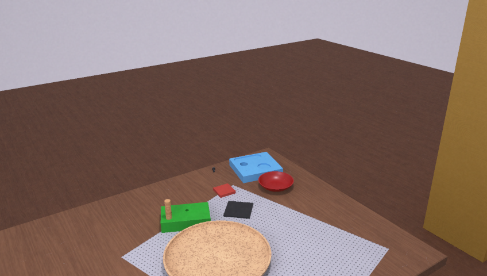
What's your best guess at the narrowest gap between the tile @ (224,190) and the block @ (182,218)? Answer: 0.078 metres
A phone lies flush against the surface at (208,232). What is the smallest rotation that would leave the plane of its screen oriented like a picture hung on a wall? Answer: 65 deg
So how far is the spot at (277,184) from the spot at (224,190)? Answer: 0.176 metres
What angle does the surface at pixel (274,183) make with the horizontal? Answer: 1 deg
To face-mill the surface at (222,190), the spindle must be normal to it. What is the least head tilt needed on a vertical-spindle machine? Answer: 0 deg
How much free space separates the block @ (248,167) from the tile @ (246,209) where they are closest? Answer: 0.115 metres
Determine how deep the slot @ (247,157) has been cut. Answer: 0.005 metres
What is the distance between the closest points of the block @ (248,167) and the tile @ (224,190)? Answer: 0.050 metres
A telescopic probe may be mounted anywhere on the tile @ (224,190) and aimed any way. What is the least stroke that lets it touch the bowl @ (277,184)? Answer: 0.078 metres
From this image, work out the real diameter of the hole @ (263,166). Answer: 0.043 metres
